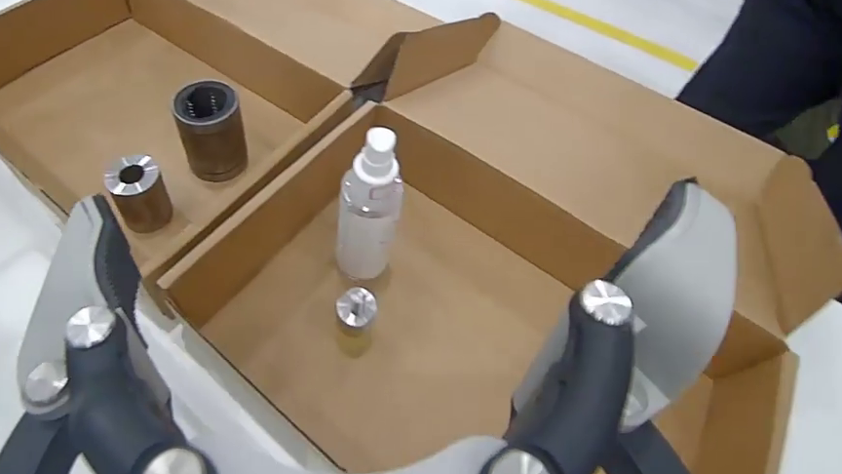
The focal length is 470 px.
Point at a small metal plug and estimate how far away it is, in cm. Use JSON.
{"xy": [356, 311], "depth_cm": 28.7}
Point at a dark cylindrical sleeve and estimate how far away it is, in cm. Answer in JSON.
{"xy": [207, 131], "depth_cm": 35.1}
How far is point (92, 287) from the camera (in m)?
0.091
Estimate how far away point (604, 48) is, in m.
1.700
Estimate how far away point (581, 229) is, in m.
0.320
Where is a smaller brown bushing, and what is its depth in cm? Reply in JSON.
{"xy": [136, 193], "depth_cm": 32.9}
